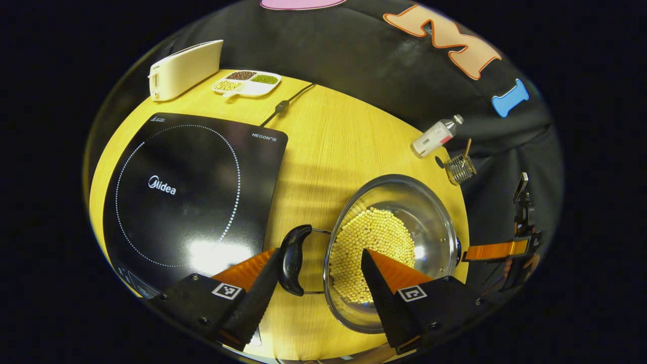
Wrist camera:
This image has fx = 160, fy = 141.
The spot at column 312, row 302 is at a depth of 159 millimetres.
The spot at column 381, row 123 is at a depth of 409 millimetres.
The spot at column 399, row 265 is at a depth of 106 millimetres.
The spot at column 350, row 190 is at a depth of 265 millimetres.
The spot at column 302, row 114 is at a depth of 308 millimetres.
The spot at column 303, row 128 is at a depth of 290 millimetres.
